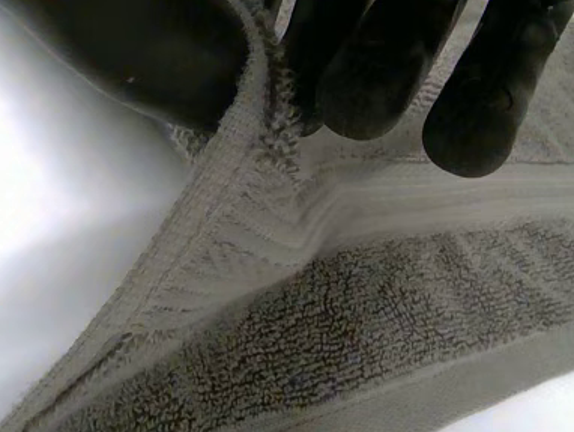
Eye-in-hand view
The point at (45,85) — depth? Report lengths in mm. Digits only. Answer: 209
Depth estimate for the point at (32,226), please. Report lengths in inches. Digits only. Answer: 7
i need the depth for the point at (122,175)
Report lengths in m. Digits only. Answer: 0.20
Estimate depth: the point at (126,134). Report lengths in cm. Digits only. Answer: 21
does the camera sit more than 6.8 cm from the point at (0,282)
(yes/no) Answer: Yes.
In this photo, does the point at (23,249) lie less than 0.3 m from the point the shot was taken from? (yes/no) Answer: Yes.
